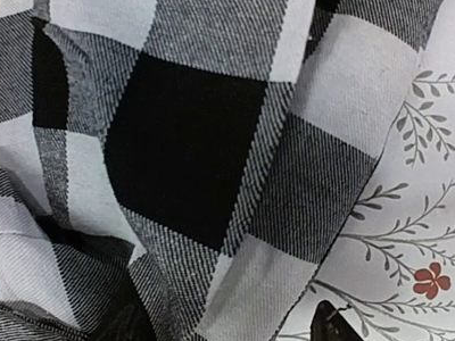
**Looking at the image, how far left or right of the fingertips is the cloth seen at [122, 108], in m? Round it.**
0.03 meters left

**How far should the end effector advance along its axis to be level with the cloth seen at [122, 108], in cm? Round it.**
4 centimeters

